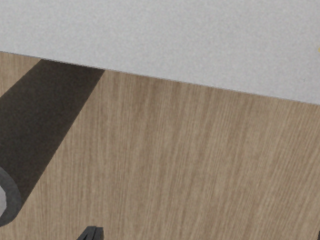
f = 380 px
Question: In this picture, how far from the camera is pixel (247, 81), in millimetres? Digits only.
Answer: 293

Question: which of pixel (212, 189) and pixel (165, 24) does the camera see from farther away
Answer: pixel (212, 189)

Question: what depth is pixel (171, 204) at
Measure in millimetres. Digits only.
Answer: 1402

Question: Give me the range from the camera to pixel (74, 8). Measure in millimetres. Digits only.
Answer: 278

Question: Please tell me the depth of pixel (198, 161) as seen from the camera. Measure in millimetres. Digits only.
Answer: 1293

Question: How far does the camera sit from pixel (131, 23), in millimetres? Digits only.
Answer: 279

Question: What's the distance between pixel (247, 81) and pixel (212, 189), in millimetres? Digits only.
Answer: 1098

